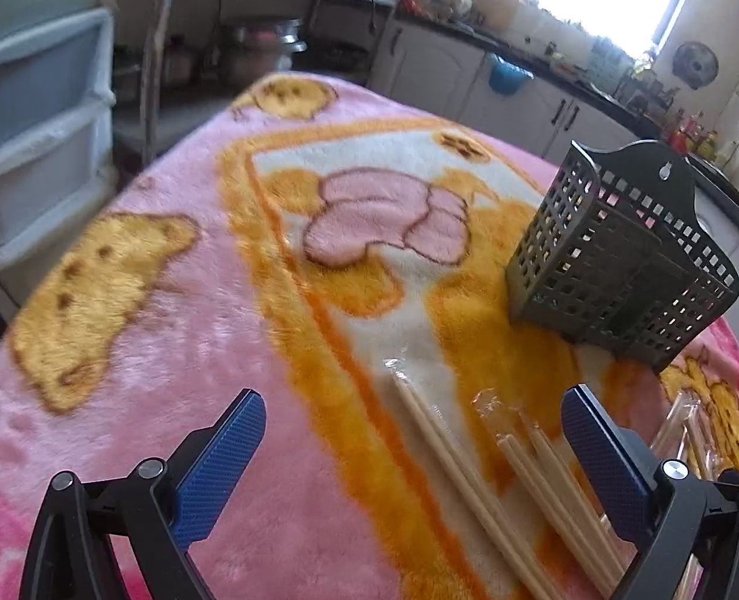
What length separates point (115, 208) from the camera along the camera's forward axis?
21.8cm

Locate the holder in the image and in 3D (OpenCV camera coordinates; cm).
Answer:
(627,268), at (16.9, -2.1, 19.5)

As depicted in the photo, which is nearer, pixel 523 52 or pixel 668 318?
pixel 668 318

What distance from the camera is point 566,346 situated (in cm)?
24.1

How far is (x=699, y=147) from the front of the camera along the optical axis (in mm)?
1124

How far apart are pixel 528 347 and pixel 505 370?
1.26 inches

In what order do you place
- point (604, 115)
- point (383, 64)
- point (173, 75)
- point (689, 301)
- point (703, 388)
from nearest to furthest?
point (689, 301) → point (703, 388) → point (173, 75) → point (604, 115) → point (383, 64)

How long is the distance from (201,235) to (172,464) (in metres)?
0.185

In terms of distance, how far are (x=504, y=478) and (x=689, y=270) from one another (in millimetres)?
193

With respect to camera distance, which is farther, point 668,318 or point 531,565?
point 668,318

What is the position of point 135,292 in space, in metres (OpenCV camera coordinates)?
(-0.136, -0.004, 0.180)

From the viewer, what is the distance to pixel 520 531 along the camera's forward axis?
14.0 cm

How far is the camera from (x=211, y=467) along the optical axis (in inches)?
3.07

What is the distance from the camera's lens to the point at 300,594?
0.105 m

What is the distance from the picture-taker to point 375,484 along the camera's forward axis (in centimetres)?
14.6

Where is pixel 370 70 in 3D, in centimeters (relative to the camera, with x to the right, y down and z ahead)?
(-2.0, -98.4, 134.4)

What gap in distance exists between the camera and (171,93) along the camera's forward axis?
694 mm

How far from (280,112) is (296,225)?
238mm
